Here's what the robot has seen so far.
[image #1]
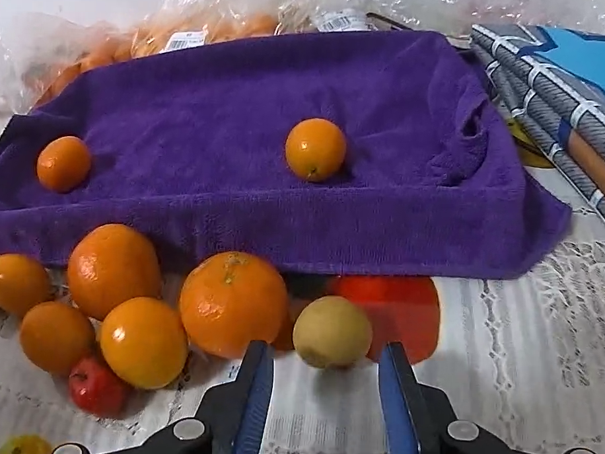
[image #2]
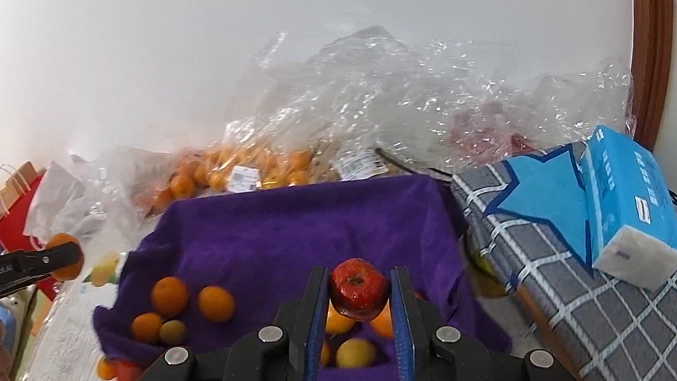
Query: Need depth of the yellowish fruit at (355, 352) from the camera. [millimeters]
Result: 193 mm.
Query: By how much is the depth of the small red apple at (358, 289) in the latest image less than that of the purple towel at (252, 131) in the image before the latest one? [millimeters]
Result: 148 mm.
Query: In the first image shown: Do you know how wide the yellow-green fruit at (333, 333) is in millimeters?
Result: 28 mm.
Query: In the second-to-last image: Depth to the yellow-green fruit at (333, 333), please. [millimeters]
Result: 136 mm.
